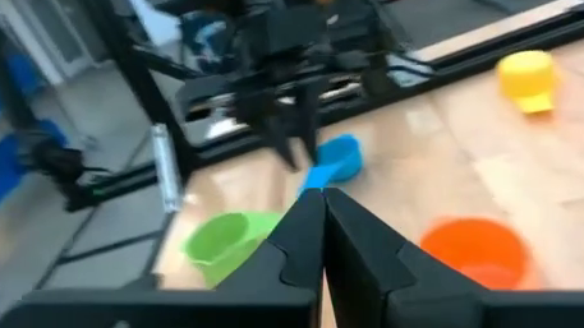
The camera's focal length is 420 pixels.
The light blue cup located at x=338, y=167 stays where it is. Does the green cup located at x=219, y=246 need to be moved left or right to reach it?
right
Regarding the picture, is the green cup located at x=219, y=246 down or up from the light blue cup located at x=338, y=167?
down
